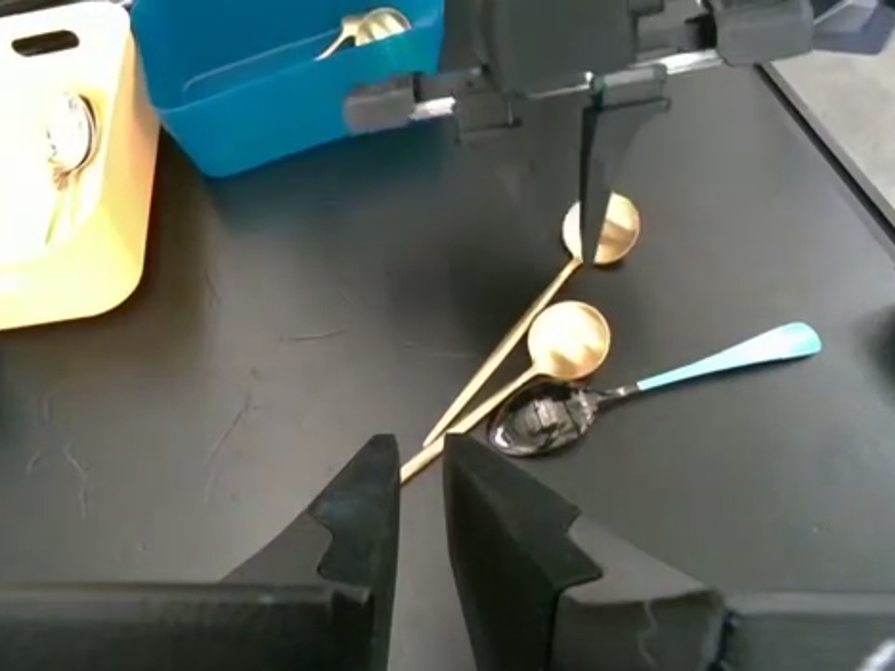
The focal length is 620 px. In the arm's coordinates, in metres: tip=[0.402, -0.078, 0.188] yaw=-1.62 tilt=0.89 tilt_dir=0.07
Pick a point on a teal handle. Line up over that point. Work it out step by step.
Teal handle: at (788, 343)
Going straight down, the gripper lands at: (445, 610)
Offset right in the picture ≈ 0.176 m
Offset up in the picture ≈ 0.116 m
Picture right, in the arm's axes = (cos(yaw), sin(yaw)) = (cos(-1.62), sin(-1.62)) = (-0.049, -0.999)
Picture up, in the arm's axes = (-sin(yaw), cos(yaw)) = (0.999, -0.049)
Move = offset right × picture right + offset up × picture up = 0.176 × (-0.049, -0.999) + 0.116 × (0.999, -0.049) = (0.107, -0.182) m
Target = tip + move = (0.402, -0.078) + (0.107, -0.182) = (0.509, -0.260) m
Length of the move = √(0.107² + (-0.182)²) = 0.211 m
Lined up before moving (within 0.02 m)? 0.211 ≥ 0.02, so no
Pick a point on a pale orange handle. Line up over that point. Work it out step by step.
Pale orange handle: at (517, 333)
Going straight down, the gripper lands at: (445, 610)
Offset right in the picture ≈ 0.047 m
Offset up in the picture ≈ 0.134 m
Picture right, in the arm's axes = (cos(yaw), sin(yaw)) = (cos(-1.62), sin(-1.62)) = (-0.049, -0.999)
Picture up, in the arm's axes = (-sin(yaw), cos(yaw)) = (0.999, -0.049)
Move = offset right × picture right + offset up × picture up = 0.047 × (-0.049, -0.999) + 0.134 × (0.999, -0.049) = (0.132, -0.054) m
Target = tip + move = (0.402, -0.078) + (0.132, -0.054) = (0.534, -0.132) m
Length of the move = √(0.132² + (-0.054)²) = 0.143 m
Lined up before moving (within 0.02 m)? 0.143 ≥ 0.02, so no
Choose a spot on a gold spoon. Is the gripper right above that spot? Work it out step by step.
Gold spoon: at (568, 335)
Going straight down, the gripper lands at: (445, 610)
Offset right in the picture ≈ 0.070 m
Offset up in the picture ≈ 0.123 m
Picture right, in the arm's axes = (cos(yaw), sin(yaw)) = (cos(-1.62), sin(-1.62)) = (-0.049, -0.999)
Picture up, in the arm's axes = (-sin(yaw), cos(yaw)) = (0.999, -0.049)
Move = offset right × picture right + offset up × picture up = 0.070 × (-0.049, -0.999) + 0.123 × (0.999, -0.049) = (0.119, -0.076) m
Target = tip + move = (0.402, -0.078) + (0.119, -0.076) = (0.521, -0.154) m
Length of the move = √(0.119² + (-0.076)²) = 0.141 m
Lined up (within 0.02 m)? 0.141 ≥ 0.02, so no
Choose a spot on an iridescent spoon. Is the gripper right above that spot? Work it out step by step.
Iridescent spoon: at (547, 417)
Going straight down, the gripper lands at: (445, 610)
Offset right in the picture ≈ 0.056 m
Offset up in the picture ≈ 0.086 m
Picture right, in the arm's axes = (cos(yaw), sin(yaw)) = (cos(-1.62), sin(-1.62)) = (-0.049, -0.999)
Picture up, in the arm's axes = (-sin(yaw), cos(yaw)) = (0.999, -0.049)
Move = offset right × picture right + offset up × picture up = 0.056 × (-0.049, -0.999) + 0.086 × (0.999, -0.049) = (0.083, -0.060) m
Target = tip + move = (0.402, -0.078) + (0.083, -0.060) = (0.485, -0.138) m
Length of the move = √(0.083² + (-0.060)²) = 0.102 m
Lined up (within 0.02 m)? 0.102 ≥ 0.02, so no
